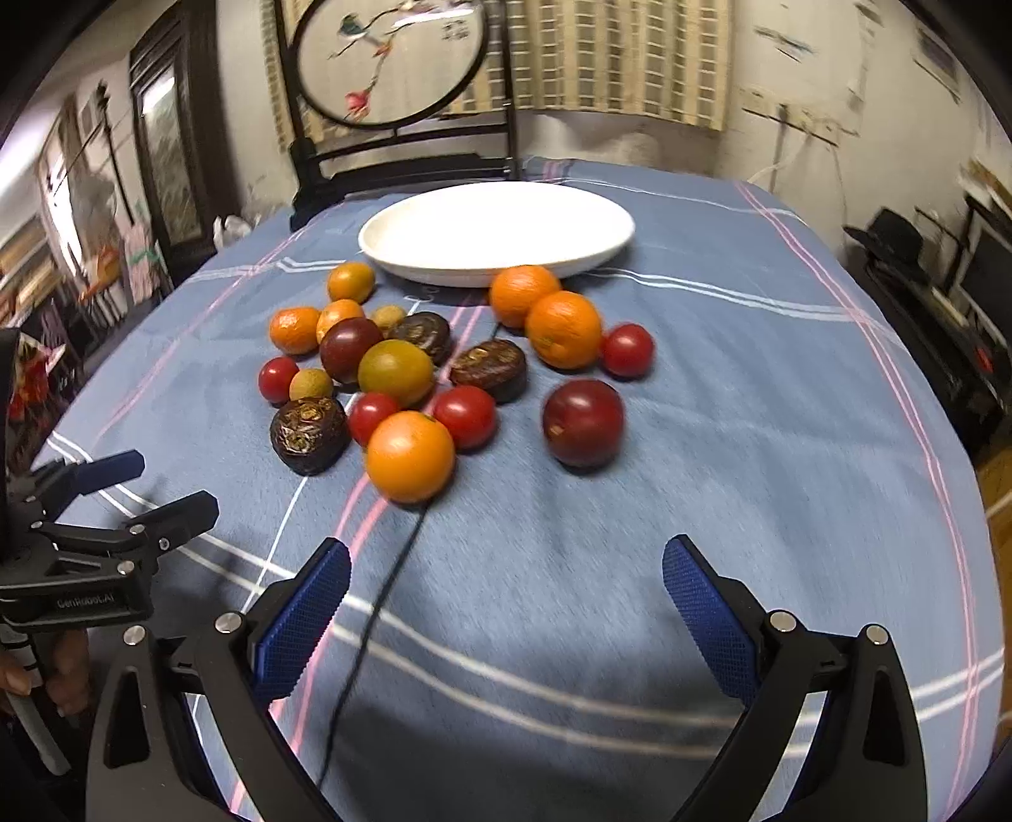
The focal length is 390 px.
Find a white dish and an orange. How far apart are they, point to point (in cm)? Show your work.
White dish: pixel (455, 235), depth: about 35.7 cm
Orange: pixel (409, 454), depth: about 15.2 cm
Gap in the image plane: about 20.8 cm
Depth gap = 35.7 - 15.2 = 20.5 cm
Straight-line distance = sqrt(gap in the image plane^2 + depth gap^2) = sqrt(20.8^2 + 20.5^2) = 29.2 cm
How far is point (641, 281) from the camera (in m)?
0.29
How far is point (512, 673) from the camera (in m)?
0.12
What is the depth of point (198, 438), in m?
0.20
